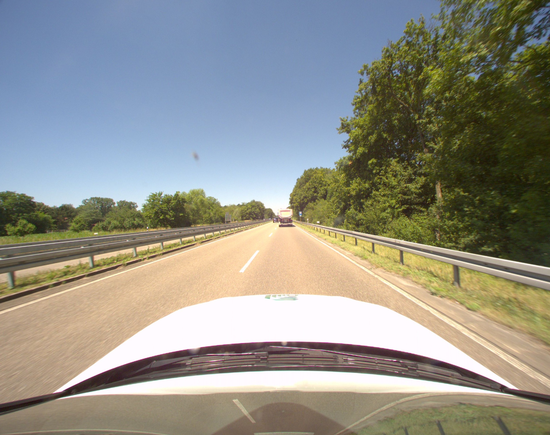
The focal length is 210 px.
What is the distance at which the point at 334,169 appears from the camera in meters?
24.1

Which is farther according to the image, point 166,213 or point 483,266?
point 166,213

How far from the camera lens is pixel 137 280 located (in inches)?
210

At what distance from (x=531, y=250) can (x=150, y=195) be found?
158 feet

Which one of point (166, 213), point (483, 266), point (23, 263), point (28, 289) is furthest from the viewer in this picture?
point (166, 213)

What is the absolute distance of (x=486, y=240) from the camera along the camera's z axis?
6.99m

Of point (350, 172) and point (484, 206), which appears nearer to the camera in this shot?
point (484, 206)

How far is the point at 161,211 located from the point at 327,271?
1673 inches

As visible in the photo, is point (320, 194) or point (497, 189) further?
point (320, 194)

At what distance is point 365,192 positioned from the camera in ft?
48.3

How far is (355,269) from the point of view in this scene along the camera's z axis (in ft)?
19.3

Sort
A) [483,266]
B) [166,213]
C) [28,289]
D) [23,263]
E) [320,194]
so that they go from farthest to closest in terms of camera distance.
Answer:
[320,194]
[166,213]
[23,263]
[28,289]
[483,266]

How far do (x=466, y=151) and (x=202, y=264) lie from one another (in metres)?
9.88

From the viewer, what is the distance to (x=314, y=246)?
10.7 metres

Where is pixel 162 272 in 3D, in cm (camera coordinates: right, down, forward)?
(-340, 163, 603)

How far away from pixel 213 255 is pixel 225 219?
227ft

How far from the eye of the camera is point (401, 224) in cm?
1063

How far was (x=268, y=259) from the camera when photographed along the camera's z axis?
7549mm

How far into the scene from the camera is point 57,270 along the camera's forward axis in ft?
21.8

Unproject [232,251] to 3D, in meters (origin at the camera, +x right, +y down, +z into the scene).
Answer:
(-2.18, 1.64, 9.74)

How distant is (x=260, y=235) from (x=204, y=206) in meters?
45.7

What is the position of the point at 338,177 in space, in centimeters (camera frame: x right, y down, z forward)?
(601, -384, 2060)

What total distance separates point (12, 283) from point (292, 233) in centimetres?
1736
